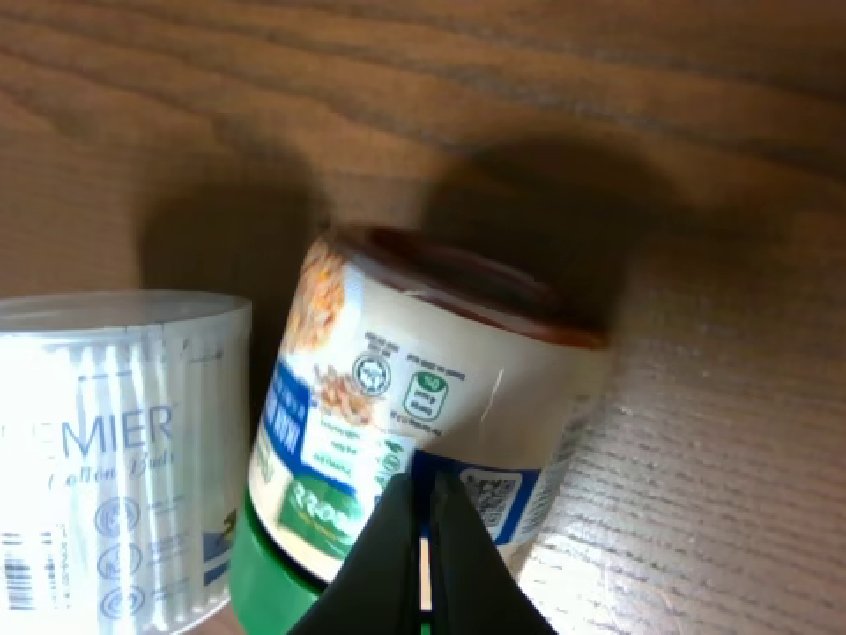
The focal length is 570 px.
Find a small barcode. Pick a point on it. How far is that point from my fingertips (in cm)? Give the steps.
Where the fingertips would meet: at (414, 525), depth ≈ 9.5 cm
Small barcode: at (27, 549), depth ≈ 12.8 cm
Ahead = object depth - fingertip depth = 12.8 - 9.5 = 3.3 cm
Right of the fingertips ≈ -8.8 cm
Down from the fingertips ≈ 1.8 cm
Total distance = √(ahead² + right² + down²) = √(3.3² + (-8.8)² + 1.8²) = 9.6 cm
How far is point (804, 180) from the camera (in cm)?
12.4
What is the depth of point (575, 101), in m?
0.142
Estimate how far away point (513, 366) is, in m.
0.097
